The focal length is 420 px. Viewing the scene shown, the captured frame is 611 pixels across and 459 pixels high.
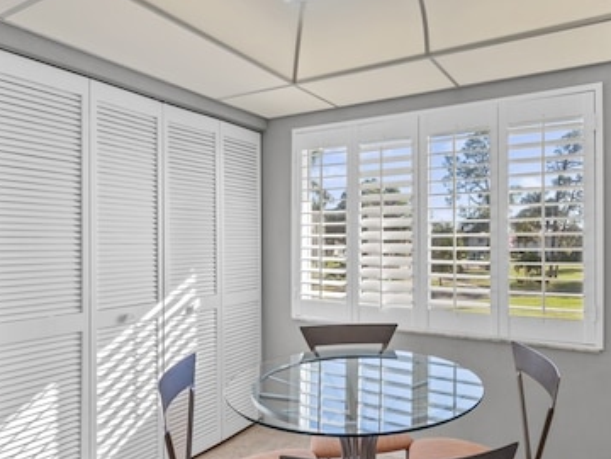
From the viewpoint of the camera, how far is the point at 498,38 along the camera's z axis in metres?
2.00

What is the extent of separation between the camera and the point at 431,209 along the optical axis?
8.71ft

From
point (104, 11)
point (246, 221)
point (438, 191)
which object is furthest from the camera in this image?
point (246, 221)

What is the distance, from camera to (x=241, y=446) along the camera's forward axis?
3.13 metres

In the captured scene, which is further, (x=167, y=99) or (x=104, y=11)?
(x=167, y=99)

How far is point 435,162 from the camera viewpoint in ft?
8.79

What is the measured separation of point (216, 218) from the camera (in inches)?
127

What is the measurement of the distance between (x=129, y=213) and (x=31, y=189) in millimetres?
497

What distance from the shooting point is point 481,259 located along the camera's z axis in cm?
246

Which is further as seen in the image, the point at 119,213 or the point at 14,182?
the point at 119,213

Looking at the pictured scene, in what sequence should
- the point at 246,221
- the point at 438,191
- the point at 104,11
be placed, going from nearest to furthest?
the point at 104,11 → the point at 438,191 → the point at 246,221

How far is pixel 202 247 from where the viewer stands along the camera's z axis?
3.14 metres

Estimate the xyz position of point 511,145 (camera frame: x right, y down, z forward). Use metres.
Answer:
(1.24, -0.50, 2.37)

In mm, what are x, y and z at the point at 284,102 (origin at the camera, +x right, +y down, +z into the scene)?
(-111, -886, 3128)

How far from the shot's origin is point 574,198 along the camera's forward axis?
2.13m

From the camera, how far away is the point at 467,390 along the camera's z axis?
1.70 meters

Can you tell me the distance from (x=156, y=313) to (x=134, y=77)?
1.41 m

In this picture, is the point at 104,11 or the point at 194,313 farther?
the point at 194,313

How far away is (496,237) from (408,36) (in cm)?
122

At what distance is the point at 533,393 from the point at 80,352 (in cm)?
252

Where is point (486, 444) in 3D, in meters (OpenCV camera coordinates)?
(1.12, 1.34, 2.38)

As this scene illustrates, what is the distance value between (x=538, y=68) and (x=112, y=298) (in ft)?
8.99

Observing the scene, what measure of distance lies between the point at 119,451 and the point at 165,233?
1.29m
